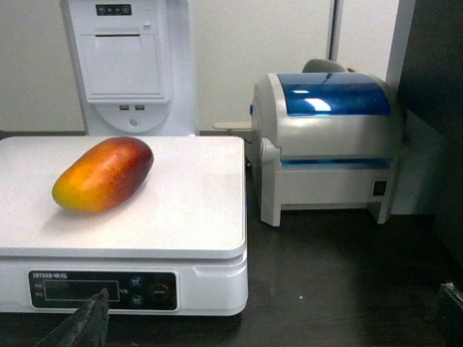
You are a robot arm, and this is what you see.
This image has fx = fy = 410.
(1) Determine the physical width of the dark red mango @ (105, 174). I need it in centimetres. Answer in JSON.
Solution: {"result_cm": 5.9}
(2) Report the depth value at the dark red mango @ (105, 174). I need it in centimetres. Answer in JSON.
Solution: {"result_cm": 37.3}
